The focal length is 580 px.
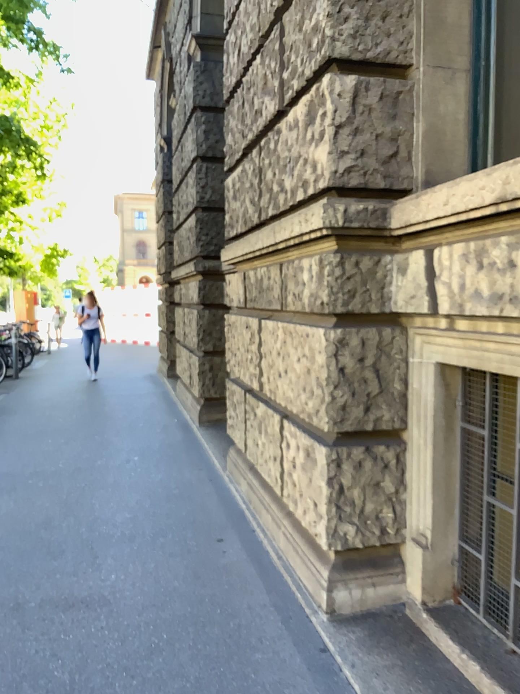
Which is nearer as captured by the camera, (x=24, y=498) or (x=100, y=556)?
(x=100, y=556)

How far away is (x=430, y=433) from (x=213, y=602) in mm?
1289

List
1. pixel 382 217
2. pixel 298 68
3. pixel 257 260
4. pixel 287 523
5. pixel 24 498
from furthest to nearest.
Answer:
pixel 24 498
pixel 257 260
pixel 287 523
pixel 298 68
pixel 382 217

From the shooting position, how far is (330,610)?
254 cm

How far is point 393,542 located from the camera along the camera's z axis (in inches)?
102

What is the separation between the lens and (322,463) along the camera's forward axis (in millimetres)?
2504

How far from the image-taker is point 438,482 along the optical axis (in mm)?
2354

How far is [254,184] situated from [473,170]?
140 centimetres

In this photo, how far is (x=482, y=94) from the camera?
8.04 feet

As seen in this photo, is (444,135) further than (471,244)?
Yes

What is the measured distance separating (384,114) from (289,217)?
0.63 meters

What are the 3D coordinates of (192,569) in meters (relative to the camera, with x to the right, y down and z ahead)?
(-0.36, 1.17, 3.06)

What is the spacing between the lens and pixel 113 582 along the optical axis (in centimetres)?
295

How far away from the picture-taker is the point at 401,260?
7.87ft

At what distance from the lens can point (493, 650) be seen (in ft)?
6.84

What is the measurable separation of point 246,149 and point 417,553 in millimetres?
2527

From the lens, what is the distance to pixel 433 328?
2256mm

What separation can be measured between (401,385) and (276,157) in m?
1.36

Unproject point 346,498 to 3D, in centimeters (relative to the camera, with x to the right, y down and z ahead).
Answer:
(37, 66, 250)

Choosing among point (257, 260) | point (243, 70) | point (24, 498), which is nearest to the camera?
point (257, 260)

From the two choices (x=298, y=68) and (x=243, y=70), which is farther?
(x=243, y=70)

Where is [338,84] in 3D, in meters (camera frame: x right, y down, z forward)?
(0.31, -1.04, 2.33)

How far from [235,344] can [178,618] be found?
2.01 m
